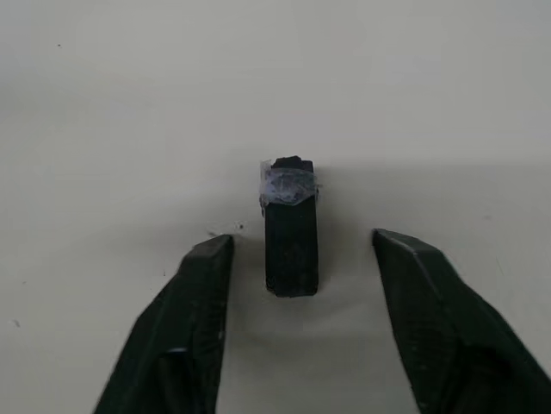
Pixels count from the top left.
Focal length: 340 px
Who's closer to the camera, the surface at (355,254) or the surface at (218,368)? surface at (218,368)
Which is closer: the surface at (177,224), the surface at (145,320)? surface at (145,320)
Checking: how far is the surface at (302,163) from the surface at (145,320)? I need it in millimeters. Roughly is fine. 57
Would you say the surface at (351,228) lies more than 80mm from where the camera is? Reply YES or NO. YES
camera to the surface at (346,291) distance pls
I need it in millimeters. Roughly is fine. 100
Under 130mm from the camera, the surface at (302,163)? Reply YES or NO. YES
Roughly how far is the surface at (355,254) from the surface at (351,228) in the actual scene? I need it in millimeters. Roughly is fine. 8
